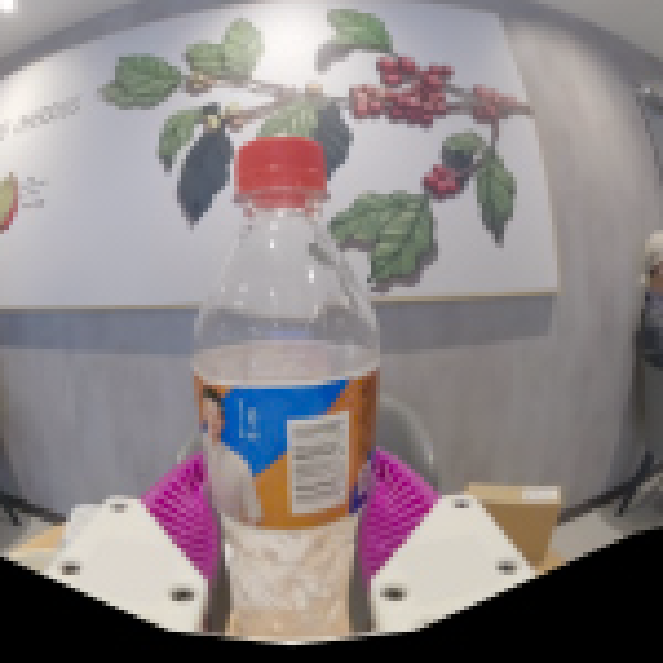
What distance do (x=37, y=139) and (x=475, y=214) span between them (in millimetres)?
1812

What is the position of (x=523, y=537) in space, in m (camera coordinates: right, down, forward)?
(0.201, 0.213, 0.314)

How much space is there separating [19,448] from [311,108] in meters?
1.925

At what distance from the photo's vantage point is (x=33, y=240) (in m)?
1.189

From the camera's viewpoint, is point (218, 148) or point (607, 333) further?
point (607, 333)

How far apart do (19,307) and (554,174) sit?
223.4 cm

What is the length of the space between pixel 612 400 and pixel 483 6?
181.8 cm

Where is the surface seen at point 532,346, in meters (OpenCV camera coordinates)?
(0.743, 0.071, 1.287)

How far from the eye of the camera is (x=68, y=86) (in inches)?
44.37

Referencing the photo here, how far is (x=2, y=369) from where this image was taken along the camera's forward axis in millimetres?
1258

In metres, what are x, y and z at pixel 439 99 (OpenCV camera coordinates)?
(0.414, -0.818, 1.173)

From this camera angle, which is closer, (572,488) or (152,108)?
(152,108)

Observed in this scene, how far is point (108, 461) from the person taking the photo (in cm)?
129.4

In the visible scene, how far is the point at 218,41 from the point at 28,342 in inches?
57.48

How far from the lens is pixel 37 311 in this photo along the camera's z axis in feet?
4.067

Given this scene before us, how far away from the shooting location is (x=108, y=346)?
125.6 centimetres

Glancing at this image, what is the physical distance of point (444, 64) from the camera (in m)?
1.159

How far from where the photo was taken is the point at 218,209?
3.909 feet

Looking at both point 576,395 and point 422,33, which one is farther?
point 576,395

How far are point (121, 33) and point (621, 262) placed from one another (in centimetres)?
238.9

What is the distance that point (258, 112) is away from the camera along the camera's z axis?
1.162m
